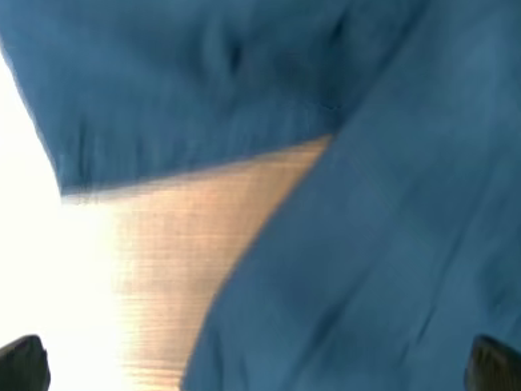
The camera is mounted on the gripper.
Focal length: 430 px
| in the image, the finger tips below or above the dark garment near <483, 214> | Below |
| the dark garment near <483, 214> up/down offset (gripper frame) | Down by 5 cm |
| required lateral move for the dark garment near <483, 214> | Right |
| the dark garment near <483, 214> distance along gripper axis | 16 cm |
